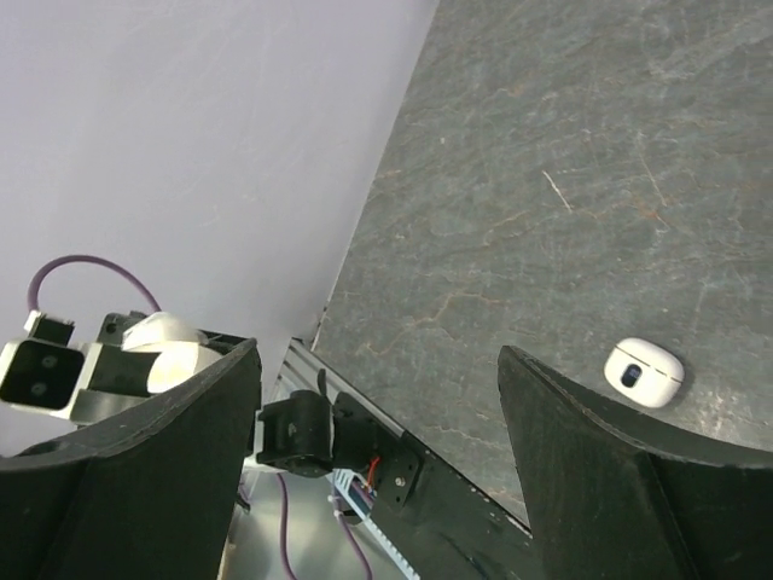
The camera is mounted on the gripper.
1. Forward gap along the approach axis between gripper tips and the white charging case at (643, 371), in cm?
10.1
2. Is the white charging case at (643, 371) left or right of the gripper, and by how much, in cm? Positive means left.
-19.8
